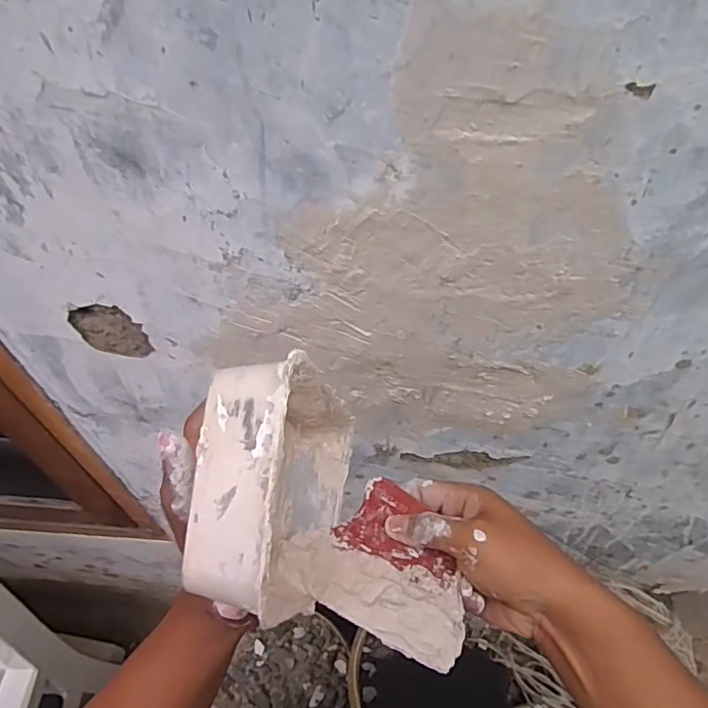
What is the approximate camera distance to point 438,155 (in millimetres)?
377

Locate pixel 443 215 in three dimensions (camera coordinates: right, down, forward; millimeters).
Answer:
(63, -92, 411)

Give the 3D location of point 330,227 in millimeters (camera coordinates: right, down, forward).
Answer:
(-15, -87, 429)

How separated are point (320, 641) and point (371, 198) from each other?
0.903 m

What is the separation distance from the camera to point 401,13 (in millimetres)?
320

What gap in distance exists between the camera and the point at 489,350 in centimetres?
51.5

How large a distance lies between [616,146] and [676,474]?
18.14 inches

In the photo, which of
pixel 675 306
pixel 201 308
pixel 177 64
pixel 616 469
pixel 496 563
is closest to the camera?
pixel 496 563

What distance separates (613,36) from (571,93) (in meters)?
0.032

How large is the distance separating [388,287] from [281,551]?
23.1 centimetres

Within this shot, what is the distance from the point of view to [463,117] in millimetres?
358

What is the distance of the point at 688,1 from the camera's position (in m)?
0.301

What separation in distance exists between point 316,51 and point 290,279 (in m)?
0.172

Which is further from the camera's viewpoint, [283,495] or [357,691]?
[357,691]

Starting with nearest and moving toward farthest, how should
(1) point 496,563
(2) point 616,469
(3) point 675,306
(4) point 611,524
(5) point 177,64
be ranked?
1. (1) point 496,563
2. (5) point 177,64
3. (3) point 675,306
4. (2) point 616,469
5. (4) point 611,524

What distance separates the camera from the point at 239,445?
225 mm

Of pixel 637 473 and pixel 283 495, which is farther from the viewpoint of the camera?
pixel 637 473

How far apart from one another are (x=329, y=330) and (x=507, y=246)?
169 millimetres

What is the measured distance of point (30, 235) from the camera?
18.35 inches

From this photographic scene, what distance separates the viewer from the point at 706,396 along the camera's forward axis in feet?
1.762

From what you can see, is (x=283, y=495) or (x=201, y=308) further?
(x=201, y=308)

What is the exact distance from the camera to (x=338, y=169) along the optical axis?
0.394 metres

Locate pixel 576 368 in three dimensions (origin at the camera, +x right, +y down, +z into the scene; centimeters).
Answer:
(20.8, 1.6, 52.5)
